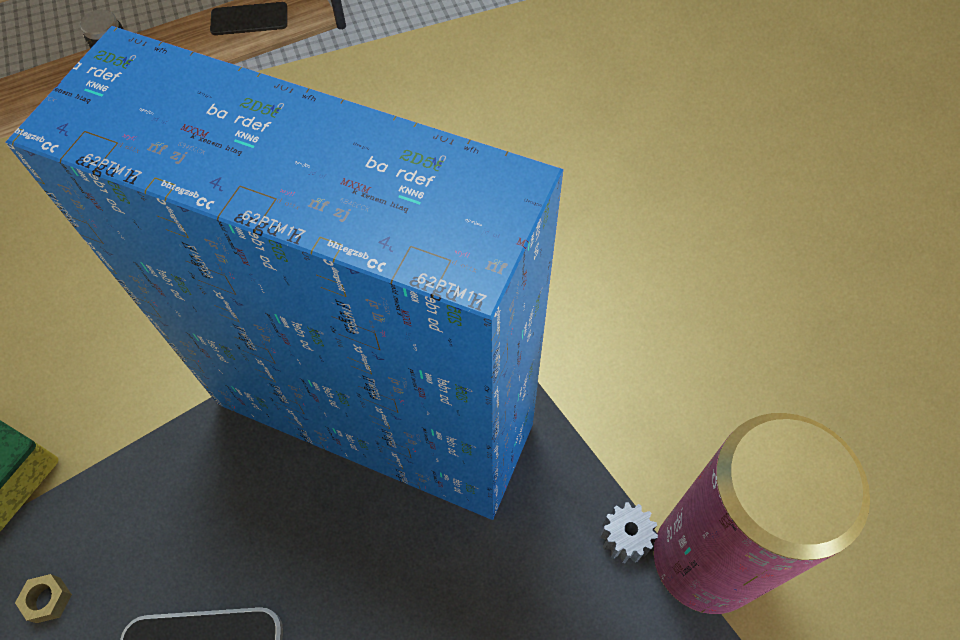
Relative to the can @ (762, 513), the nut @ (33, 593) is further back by 11.5 centimetres.
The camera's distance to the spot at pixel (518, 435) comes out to 37.7 centimetres.
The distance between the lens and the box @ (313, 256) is 22.4 centimetres.
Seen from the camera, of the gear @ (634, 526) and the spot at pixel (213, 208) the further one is the gear @ (634, 526).
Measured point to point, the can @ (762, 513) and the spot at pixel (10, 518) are 36.7 centimetres apart.
